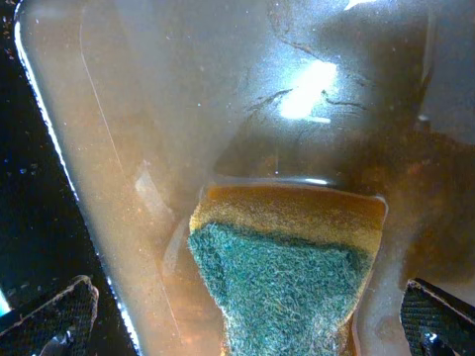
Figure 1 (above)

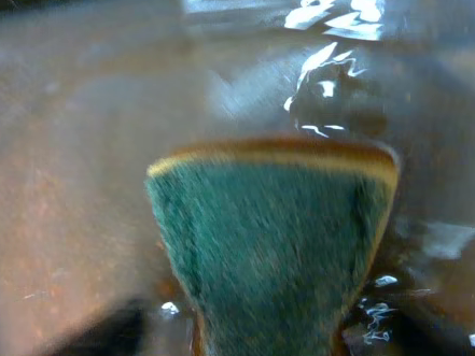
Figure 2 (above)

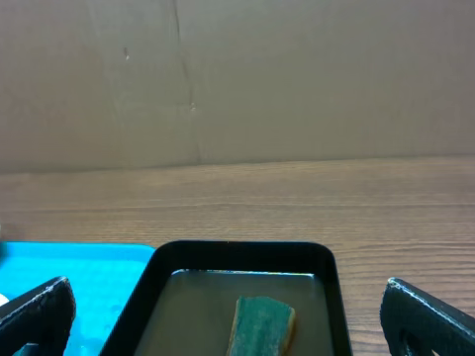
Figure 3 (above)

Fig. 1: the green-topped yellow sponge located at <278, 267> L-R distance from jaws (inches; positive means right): +0.3
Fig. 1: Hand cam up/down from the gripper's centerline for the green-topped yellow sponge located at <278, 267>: up
